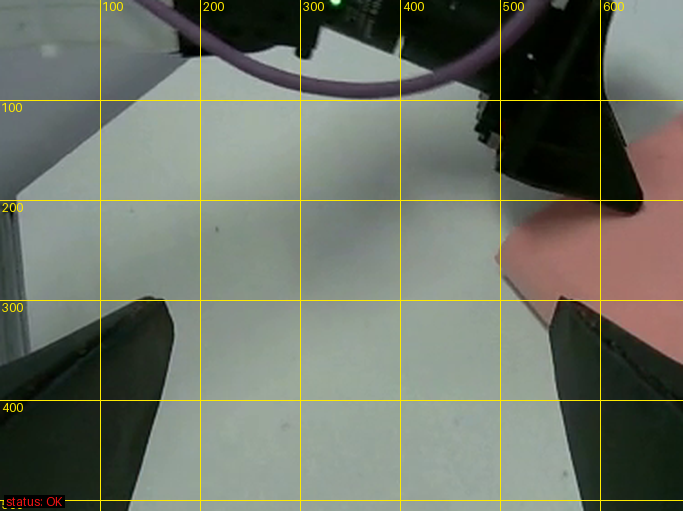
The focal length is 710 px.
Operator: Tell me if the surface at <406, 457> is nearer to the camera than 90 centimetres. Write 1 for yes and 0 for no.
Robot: 1
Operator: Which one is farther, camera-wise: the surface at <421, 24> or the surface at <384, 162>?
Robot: The surface at <384, 162>
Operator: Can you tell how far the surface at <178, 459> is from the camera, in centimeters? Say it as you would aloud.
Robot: Fifty-one centimetres
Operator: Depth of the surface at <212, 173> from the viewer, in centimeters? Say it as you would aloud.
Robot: Sixty-five centimetres
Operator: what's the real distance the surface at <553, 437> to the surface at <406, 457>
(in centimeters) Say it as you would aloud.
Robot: Nine centimetres
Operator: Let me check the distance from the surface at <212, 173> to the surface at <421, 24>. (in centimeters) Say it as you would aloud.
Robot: Thirty-three centimetres
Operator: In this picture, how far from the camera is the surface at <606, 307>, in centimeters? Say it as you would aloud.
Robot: Thirty-seven centimetres
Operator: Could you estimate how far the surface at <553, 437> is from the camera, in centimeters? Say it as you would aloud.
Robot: Thirty-eight centimetres
